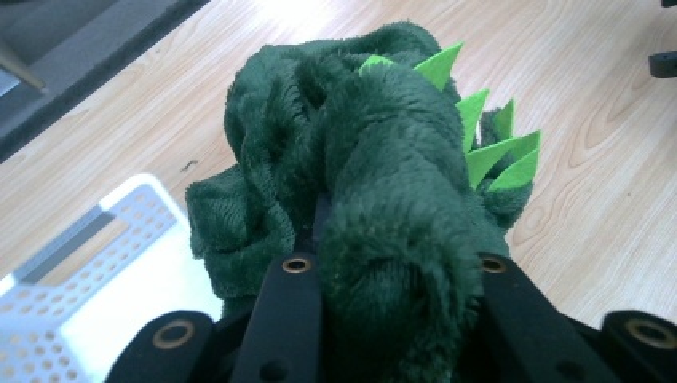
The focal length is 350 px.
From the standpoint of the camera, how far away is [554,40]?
1.242 ft

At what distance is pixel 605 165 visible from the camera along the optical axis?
0.326 m

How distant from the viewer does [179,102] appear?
395 mm

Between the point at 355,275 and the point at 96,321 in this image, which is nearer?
the point at 355,275

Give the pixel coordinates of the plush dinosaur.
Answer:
(376, 177)

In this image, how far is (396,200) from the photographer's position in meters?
0.067

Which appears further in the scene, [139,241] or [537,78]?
[537,78]

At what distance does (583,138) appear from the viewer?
33.7 cm

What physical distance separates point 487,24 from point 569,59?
95mm

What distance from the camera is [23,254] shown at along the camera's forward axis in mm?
348

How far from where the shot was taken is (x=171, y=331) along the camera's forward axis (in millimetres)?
63

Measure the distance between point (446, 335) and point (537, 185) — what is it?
309 mm

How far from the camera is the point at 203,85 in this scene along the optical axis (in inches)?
15.75

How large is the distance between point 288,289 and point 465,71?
0.370 meters

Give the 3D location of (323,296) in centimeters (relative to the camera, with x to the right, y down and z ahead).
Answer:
(-0.3, 2.1, 7.1)

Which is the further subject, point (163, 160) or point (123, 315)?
point (163, 160)

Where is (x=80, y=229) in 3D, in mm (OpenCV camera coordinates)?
(-203, 29, 270)

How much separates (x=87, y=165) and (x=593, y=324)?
512mm
